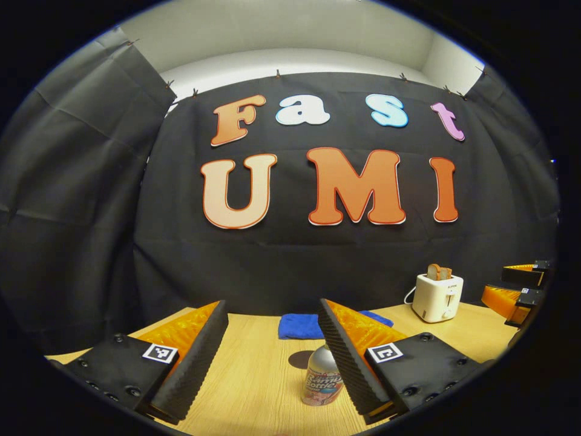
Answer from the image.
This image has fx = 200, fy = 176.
Comparing how far the spot at pixel (158, 99) and the spot at pixel (357, 343) are from the camera, the farther is the spot at pixel (158, 99).
The distance separating the spot at pixel (357, 343) and the spot at pixel (337, 326) is roughly 0.023 meters.
The segment joining the spot at pixel (151, 157) and the spot at pixel (210, 179) has a length of 0.419 meters.
In camera coordinates, the spot at pixel (210, 179) has a depth of 0.679 meters.
The distance between the lens and the spot at pixel (337, 326) is 0.101 meters.
